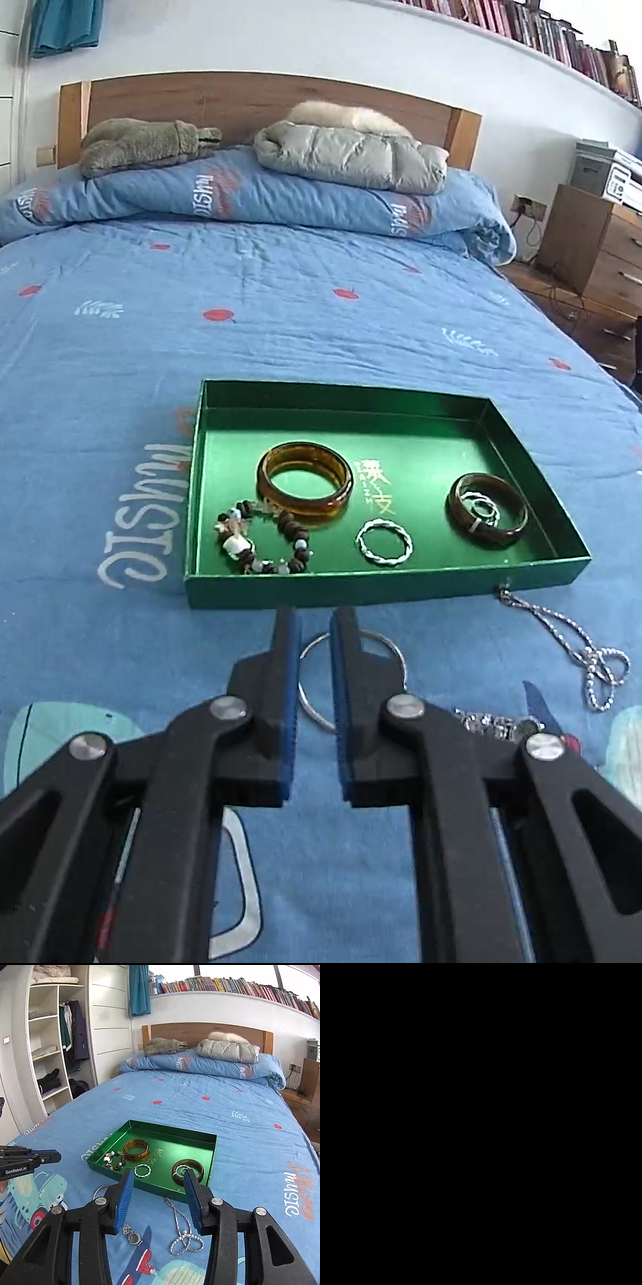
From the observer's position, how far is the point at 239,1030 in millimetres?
1230

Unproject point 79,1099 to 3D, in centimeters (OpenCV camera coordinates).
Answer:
(-53.0, -17.4, 89.6)

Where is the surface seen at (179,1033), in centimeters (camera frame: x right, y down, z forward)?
(22.9, -108.0, 153.5)

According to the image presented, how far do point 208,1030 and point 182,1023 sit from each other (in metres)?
0.31

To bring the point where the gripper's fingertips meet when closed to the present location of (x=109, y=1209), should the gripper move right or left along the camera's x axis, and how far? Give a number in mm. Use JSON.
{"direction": "left", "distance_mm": 26}

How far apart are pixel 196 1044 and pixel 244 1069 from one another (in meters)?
0.71

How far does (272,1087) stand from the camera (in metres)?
1.00

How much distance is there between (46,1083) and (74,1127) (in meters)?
0.96

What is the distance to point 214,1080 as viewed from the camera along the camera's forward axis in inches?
41.93

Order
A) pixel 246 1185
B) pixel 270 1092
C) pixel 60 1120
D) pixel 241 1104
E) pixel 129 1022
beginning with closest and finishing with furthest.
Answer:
pixel 246 1185 → pixel 60 1120 → pixel 241 1104 → pixel 270 1092 → pixel 129 1022

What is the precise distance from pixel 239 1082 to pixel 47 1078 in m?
1.69

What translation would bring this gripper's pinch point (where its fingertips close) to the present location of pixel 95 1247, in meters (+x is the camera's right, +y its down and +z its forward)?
(-0.025, 0.004, -0.086)

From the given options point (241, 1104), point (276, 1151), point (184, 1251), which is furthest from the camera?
point (241, 1104)

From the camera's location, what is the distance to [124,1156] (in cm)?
40.0

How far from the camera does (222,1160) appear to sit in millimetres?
376

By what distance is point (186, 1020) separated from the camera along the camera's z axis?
1.45 metres

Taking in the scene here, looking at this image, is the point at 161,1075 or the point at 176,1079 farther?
the point at 161,1075

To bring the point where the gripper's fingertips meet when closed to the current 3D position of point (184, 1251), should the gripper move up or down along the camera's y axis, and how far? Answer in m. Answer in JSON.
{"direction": "down", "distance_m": 0.172}

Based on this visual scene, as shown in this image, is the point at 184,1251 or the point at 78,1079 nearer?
the point at 184,1251

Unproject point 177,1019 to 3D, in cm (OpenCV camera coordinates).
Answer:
(21.4, -126.4, 148.7)

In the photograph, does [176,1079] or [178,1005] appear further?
[178,1005]

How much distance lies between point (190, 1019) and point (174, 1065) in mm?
758

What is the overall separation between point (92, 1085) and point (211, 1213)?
179.3 cm

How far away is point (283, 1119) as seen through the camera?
0.57 m

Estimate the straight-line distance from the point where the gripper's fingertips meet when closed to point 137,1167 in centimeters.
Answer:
25.4

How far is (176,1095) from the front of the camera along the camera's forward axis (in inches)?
31.31

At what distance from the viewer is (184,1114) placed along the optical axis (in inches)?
23.96
